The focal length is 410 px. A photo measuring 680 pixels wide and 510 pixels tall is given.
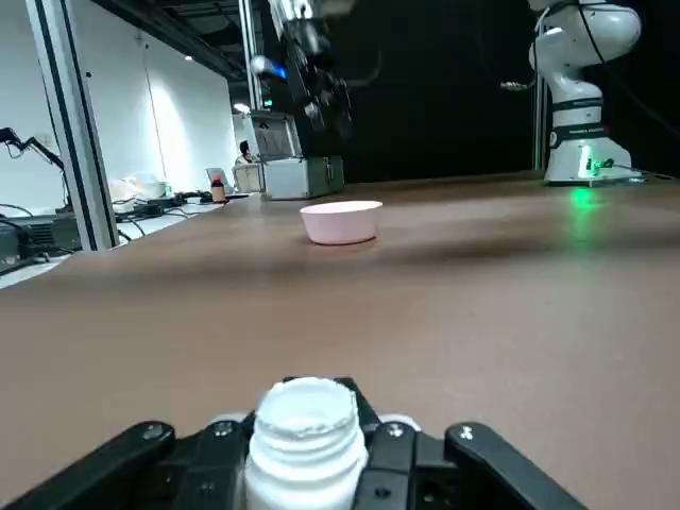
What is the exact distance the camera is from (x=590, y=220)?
23.26 inches

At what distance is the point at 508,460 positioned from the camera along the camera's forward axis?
94 millimetres

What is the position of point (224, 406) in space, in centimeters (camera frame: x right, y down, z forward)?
(-6.0, 7.4, 21.0)

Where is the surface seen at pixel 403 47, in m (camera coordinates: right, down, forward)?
(0.245, -0.855, 1.639)

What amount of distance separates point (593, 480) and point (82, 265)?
0.622 metres

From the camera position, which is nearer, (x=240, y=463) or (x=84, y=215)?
(x=240, y=463)

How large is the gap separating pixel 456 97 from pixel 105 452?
5.951 feet

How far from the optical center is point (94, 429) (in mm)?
199

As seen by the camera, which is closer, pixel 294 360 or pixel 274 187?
pixel 294 360

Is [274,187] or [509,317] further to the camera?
[274,187]

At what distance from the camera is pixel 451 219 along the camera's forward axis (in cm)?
69.1

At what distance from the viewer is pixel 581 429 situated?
170 millimetres

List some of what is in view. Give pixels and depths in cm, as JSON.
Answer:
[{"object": "white bottle", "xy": [306, 446], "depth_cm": 9.7}]

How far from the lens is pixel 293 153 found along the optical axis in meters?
1.469

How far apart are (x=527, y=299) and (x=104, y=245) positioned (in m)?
0.590

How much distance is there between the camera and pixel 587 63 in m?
0.990

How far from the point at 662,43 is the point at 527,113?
28.07 inches

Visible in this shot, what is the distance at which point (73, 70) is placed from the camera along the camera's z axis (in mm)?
556
